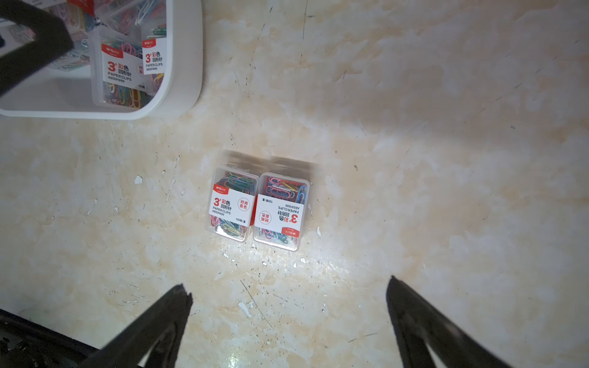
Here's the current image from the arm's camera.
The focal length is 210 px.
Which way, up or down in its own camera frame, should the end effector shift to point directly at the white storage box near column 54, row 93? -> up
Is the white storage box left or right of the robot hand? -> left
Along the gripper's axis, how far is the white storage box ahead of the jaws? Answer in millimetres. Number only. -> 222
